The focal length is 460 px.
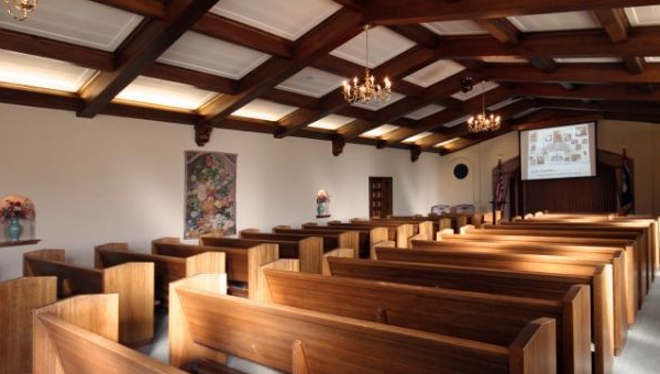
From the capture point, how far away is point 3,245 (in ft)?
18.3

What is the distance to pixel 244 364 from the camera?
3.32m

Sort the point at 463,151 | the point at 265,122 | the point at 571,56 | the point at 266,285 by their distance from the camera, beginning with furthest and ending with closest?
the point at 463,151
the point at 265,122
the point at 571,56
the point at 266,285

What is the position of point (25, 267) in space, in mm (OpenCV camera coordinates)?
(-3184, 844, 5063)

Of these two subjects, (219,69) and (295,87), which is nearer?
(219,69)

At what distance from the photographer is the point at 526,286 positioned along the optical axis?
285 cm

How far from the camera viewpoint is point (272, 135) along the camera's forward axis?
895cm

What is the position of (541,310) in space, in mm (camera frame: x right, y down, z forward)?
(988, 575, 2113)

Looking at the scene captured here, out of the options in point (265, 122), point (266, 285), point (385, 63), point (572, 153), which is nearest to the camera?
point (266, 285)

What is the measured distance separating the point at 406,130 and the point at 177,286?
9.20 metres

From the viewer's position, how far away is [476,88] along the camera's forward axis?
964 centimetres

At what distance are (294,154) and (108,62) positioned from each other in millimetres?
4471

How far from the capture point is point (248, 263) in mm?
4802

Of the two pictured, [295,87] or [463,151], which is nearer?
[295,87]

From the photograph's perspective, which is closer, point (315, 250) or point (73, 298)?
point (73, 298)

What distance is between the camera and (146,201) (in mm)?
6999

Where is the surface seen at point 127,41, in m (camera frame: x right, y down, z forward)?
(-2.25, -1.63, 5.22)

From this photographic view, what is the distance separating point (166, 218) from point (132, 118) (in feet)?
5.16

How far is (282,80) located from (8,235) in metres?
3.79

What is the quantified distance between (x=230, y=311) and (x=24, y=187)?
4733 mm

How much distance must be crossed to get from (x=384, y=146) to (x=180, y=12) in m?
7.88

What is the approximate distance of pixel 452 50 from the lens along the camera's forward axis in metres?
6.53

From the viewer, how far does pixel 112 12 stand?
4.69m
